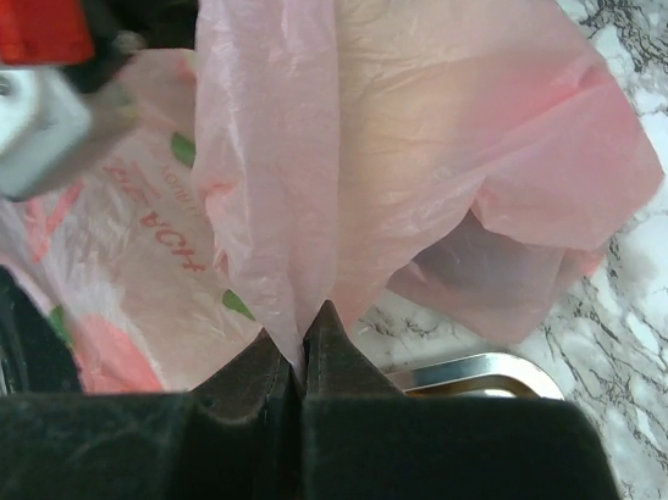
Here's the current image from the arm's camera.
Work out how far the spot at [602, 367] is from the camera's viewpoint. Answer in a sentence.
Its depth is about 262 mm.
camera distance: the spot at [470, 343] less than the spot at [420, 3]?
No
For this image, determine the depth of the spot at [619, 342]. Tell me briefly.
Around 261 mm.
